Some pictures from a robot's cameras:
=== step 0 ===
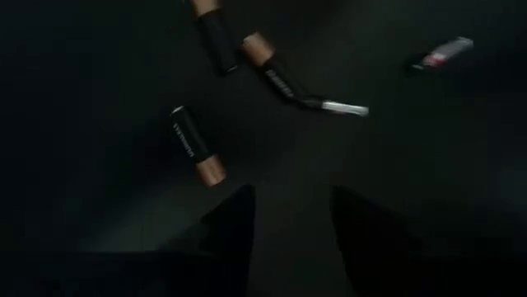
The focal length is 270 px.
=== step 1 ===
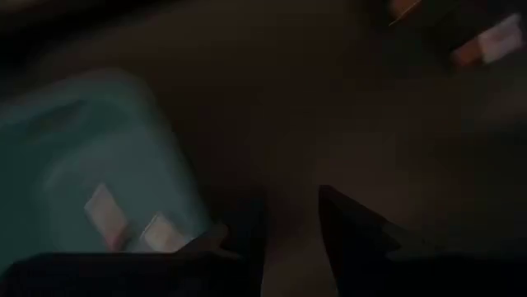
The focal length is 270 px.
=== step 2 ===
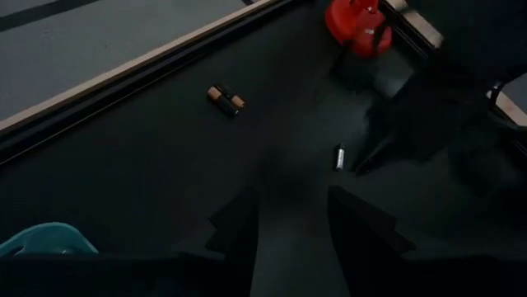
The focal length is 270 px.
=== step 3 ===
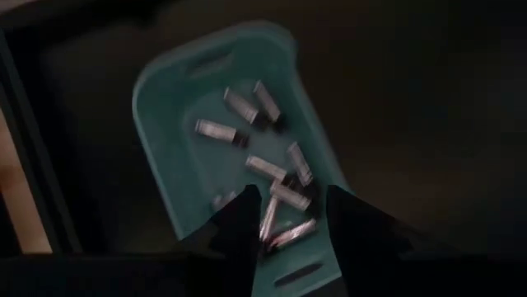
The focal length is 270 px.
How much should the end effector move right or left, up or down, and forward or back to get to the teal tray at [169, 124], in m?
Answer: 0.081 metres left, 0.007 metres up, 0.092 metres forward
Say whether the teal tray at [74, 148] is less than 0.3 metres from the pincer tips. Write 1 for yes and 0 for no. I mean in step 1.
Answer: 1
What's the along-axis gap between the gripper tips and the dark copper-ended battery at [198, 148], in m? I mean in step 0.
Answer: about 0.055 metres
